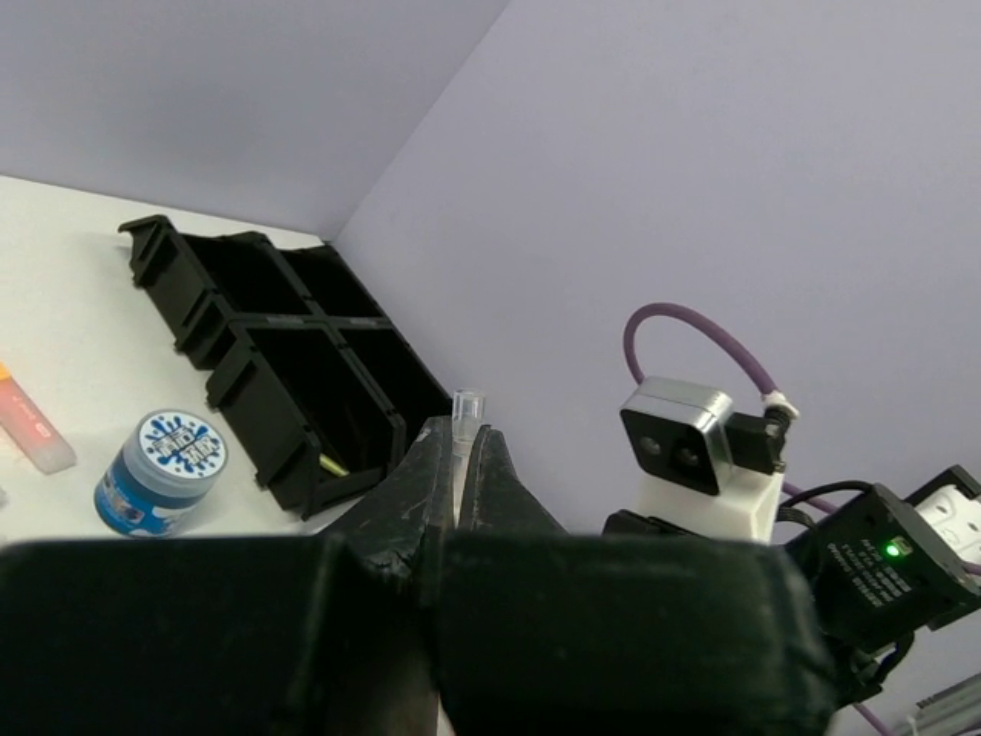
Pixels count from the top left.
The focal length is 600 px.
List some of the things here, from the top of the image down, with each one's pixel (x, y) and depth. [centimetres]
black plastic bin: [321, 272], 76.9 cm
black plastic bin: [200, 285], 54.2 cm
black plastic bin: [393, 365], 72.5 cm
pink highlighter: [22, 419], 40.7 cm
black plastic bin: [318, 431], 62.0 cm
blue gum container: [172, 459], 39.4 cm

